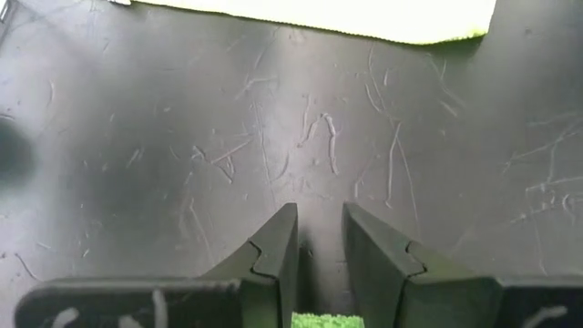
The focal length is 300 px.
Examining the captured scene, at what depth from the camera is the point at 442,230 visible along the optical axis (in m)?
0.112

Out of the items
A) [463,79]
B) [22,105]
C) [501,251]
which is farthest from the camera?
[22,105]

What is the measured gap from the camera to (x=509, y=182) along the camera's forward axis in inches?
4.54

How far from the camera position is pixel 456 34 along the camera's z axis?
14.7 centimetres

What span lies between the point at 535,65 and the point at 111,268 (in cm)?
21.2

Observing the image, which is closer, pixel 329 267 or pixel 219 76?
pixel 329 267

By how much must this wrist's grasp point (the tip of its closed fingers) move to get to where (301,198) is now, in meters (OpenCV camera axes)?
(-0.007, -0.006, 0.017)

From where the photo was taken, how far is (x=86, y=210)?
0.466 feet

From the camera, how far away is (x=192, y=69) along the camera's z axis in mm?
169

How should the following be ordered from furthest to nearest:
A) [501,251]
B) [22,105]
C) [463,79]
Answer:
1. [22,105]
2. [463,79]
3. [501,251]

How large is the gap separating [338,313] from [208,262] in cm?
5.5

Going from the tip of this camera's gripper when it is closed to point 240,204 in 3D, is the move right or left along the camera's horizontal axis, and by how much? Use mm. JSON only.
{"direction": "left", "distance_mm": 34}

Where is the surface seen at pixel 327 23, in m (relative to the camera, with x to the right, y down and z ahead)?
(0.019, -0.081, 0.165)

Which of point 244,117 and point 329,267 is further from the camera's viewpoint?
point 244,117

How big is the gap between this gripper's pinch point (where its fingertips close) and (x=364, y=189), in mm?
26

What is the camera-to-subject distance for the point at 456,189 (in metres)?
0.118

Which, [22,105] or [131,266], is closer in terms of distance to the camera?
[131,266]

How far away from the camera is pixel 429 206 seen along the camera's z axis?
117 millimetres

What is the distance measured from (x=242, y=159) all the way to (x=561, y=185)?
0.426 feet

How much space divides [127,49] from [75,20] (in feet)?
0.206

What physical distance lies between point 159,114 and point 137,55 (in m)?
0.054

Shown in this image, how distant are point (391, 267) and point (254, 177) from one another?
8.1 centimetres

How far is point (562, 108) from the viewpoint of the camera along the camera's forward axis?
124 mm

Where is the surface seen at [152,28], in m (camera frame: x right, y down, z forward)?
(-0.093, -0.090, 0.192)

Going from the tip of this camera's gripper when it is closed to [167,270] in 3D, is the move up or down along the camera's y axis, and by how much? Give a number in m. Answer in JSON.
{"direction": "down", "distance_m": 0.024}

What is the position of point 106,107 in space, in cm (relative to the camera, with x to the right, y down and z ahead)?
(-10.8, -3.4, 16.9)

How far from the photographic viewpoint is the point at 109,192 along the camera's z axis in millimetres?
144
